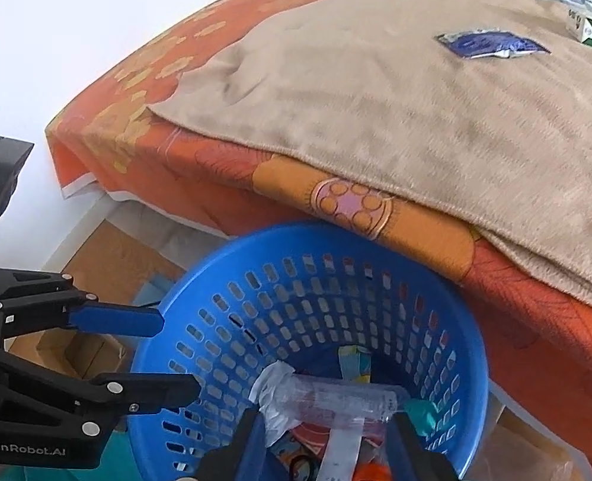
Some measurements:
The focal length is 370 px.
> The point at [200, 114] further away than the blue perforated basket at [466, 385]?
Yes
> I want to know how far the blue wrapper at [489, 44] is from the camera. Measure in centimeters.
It's roughly 27.8 centimeters from the lens.
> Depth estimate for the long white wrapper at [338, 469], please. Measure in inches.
It's about 12.6 inches away.
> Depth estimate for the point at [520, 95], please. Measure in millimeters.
Roughly 241 millimeters.
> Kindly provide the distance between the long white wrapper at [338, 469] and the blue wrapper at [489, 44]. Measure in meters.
Roughly 0.456 meters.
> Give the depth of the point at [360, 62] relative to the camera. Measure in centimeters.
It's about 31.8 centimeters away.
